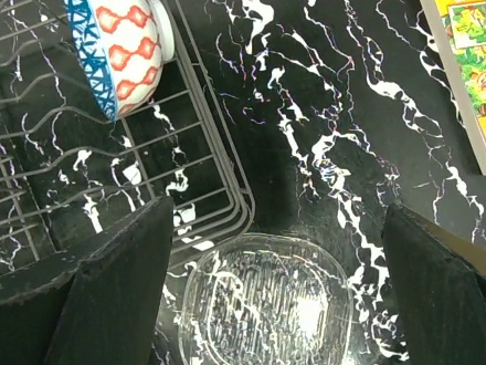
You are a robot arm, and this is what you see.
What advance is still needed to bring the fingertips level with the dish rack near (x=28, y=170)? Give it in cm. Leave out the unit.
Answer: 15.7
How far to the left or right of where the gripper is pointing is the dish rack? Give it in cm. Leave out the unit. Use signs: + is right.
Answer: -22.3
